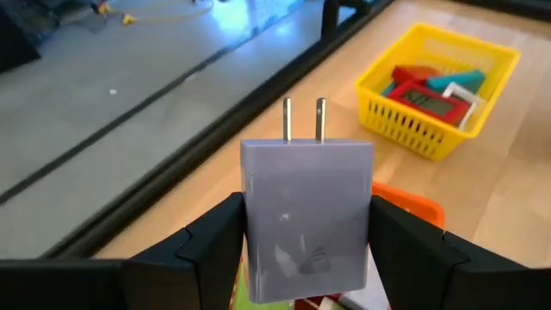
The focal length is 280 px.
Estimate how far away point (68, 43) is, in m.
2.155
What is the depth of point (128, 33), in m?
2.208
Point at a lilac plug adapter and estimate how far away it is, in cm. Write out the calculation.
Pixel: (307, 216)
Edge pixels: (245, 201), (370, 196)
Size in pixels = sqrt((370 - 245)**2 + (201 - 196)**2) = 125 px
Actual size ~ 4.3 cm
Distance = focal length * actual size / size in pixels = 280 * 4.3 / 125 = 9.6 cm
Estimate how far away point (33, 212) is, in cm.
124.9
